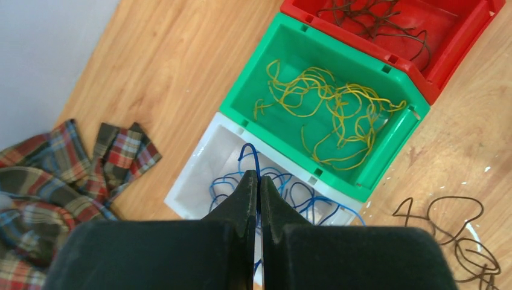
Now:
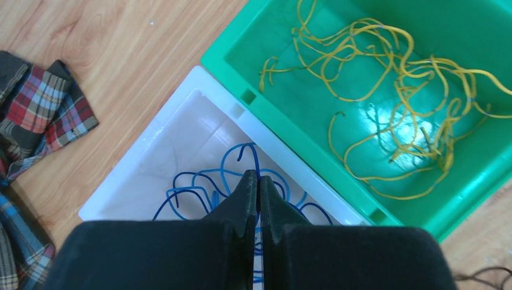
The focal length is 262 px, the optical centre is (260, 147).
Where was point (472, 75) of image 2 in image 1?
[369, 90]
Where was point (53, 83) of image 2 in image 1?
[134, 136]
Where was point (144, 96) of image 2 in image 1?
[187, 135]
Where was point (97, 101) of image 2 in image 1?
[159, 143]
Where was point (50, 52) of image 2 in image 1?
[129, 118]
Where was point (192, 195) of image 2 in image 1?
[225, 191]
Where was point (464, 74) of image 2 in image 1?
[365, 91]
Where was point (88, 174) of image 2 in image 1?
[158, 190]
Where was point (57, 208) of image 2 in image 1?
[140, 215]
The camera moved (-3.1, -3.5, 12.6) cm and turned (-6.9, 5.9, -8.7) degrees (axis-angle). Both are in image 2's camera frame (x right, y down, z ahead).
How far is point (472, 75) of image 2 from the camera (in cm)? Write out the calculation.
In image 1: (369, 90)
Lens distortion: small
With the camera's turn undone = (369, 90) rotated by (6.9, -5.9, 8.7) degrees = (351, 74)
Parallax in x = 351 - 472 = -121 px
Pixels from centre = 351 - 260 = 91 px
Depth = (focal length × move right - pixels from centre × move ahead) / parallax = (262 × (-3.1) - 91 × 12.6) / (-121) = (-812.2 - 1146.6) / (-121) = -1958.8 / (-121) = 16.2 cm
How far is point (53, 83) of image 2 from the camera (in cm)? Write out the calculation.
In image 1: (134, 136)
Lens distortion: small
With the camera's turn undone = (134, 136) rotated by (6.9, -5.9, 8.7) degrees = (102, 80)
Parallax in x = 102 - 53 = 49 px
Pixels from centre = 102 - 260 = -158 px
Depth = (focal length × move right - pixels from centre × move ahead) / parallax = (262 × (-3.1) - (-158) × 12.6) / 49 = (-812.2 - (-1990.8)) / 49 = 1178.6 / 49 = 24.1 cm
